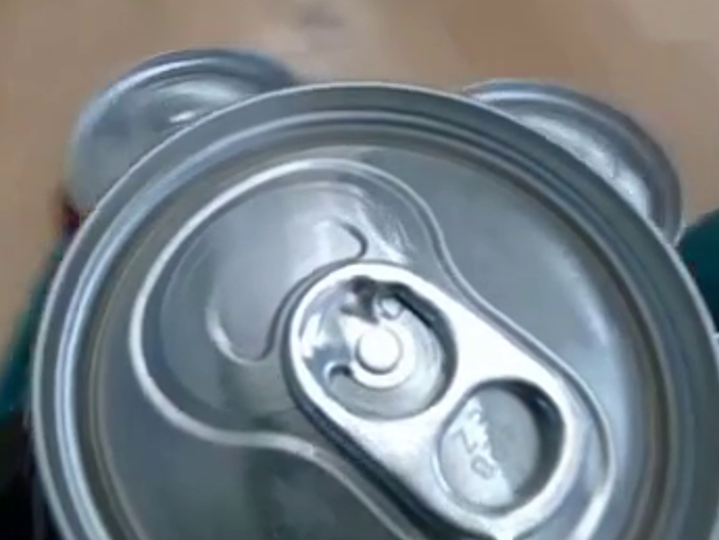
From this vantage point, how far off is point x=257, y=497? It's about 2.4 inches away.
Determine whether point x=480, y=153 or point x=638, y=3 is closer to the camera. Closer: point x=480, y=153
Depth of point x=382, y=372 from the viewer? Maybe 2.6 inches.
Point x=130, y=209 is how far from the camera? About 2.8 inches from the camera.
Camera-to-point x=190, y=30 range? Somewhere near 11.5 inches.
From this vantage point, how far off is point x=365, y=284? About 2.7 inches from the camera.
